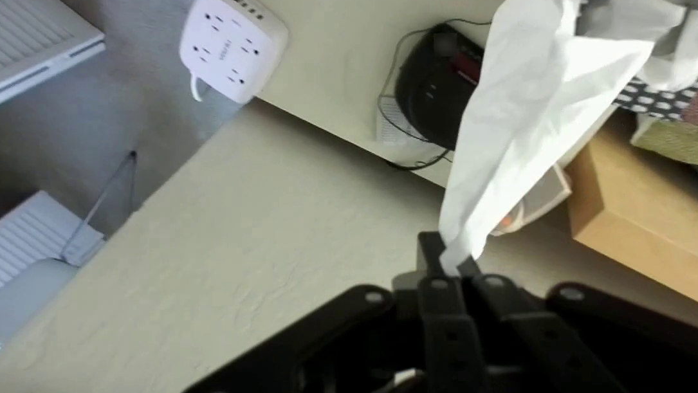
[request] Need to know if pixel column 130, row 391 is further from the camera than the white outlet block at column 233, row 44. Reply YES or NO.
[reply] NO
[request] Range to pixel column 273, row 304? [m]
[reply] 0.485
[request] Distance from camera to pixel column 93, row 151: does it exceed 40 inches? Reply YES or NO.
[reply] YES
